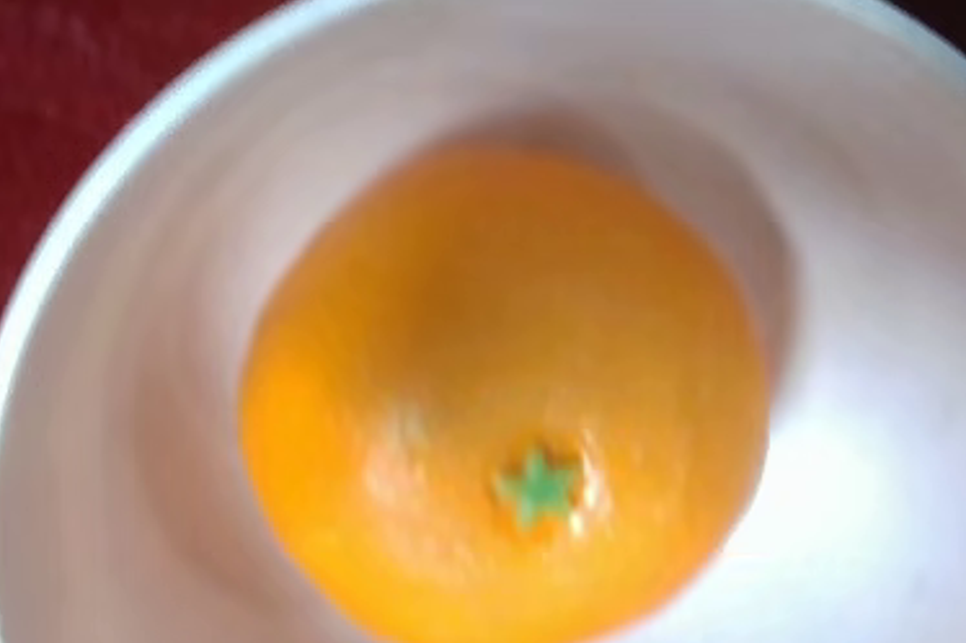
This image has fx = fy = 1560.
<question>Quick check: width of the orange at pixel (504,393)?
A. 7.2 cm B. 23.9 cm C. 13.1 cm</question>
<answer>A</answer>
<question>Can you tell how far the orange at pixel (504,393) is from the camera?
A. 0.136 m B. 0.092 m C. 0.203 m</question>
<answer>C</answer>
